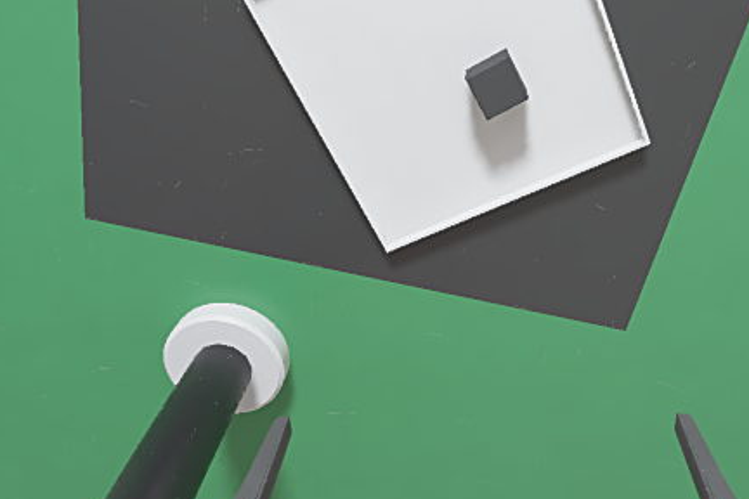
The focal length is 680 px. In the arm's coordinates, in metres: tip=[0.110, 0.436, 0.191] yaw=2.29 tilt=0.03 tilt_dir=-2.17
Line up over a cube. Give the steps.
Cube: pixel (496, 84)
Spot straight below the gripper: (483, 103)
Offset right in the image ≈ 0.008 m
Offset up in the image ≈ 0.012 m
Image right, in the arm's axes = (cos(yaw), sin(yaw)) = (cos(2.29), sin(2.29)) = (-0.659, 0.752)
Image up, in the arm's axes = (-sin(yaw), cos(yaw)) = (-0.752, -0.659)
Move = offset right · image right + offset up · image up = 0.008 · (-0.659, 0.752) + 0.012 · (-0.752, -0.659) = (-0.014, -0.002) m
New position = tip + move = (0.110, 0.436) + (-0.014, -0.002) = (0.096, 0.434) m
Length of the move = √((-0.014)² + (-0.002)²) = 0.014 m
Lined up to begin with (within 0.02 m)? 0.014 < 0.02, so yes
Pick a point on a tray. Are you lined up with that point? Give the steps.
Tray: pixel (437, 14)
Spot straight below the gripper: (483, 103)
Offset right in the image ≈ -0.028 m
Offset up in the image ≈ 0.047 m
Image right, in the arm's axes = (cos(yaw), sin(yaw)) = (cos(2.29), sin(2.29)) = (-0.659, 0.752)
Image up, in the arm's axes = (-sin(yaw), cos(yaw)) = (-0.752, -0.659)
Move = offset right · image right + offset up · image up = -0.028 · (-0.659, 0.752) + 0.047 · (-0.752, -0.659) = (-0.017, -0.052) m
New position = tip + move = (0.110, 0.436) + (-0.017, -0.052) = (0.093, 0.384) m
Length of the move = √((-0.017)² + (-0.052)²) = 0.055 m
Lined up (within 0.02 m)? 0.055 ≥ 0.02, so no
